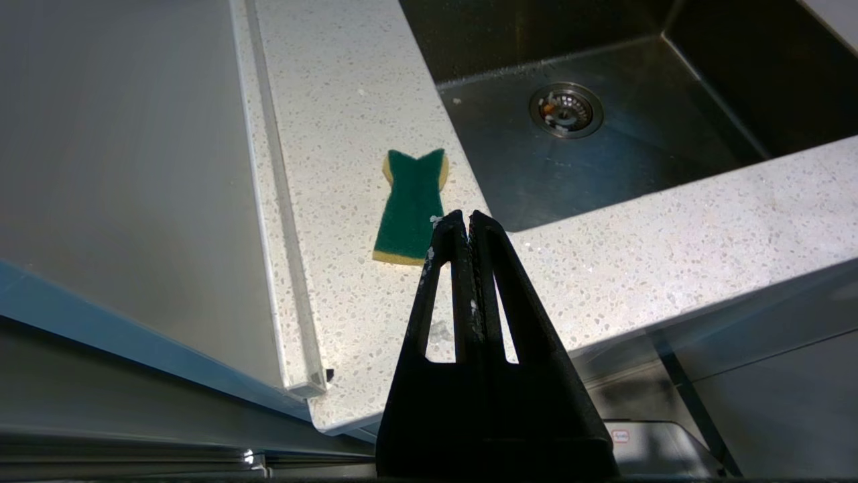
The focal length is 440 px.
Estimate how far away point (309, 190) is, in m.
0.37
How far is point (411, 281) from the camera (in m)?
0.34
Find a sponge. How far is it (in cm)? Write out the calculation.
Location: (415, 176)
Endpoints: (404, 264), (416, 159)
Apparent size = sqrt((416 - 404)^2 + (264 - 159)^2) = 106 px
Real size: about 8.9 cm
Depth = focal length * real size / apparent size = 440 * 8.9 / 106 = 36.9 cm
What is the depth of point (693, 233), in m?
0.35
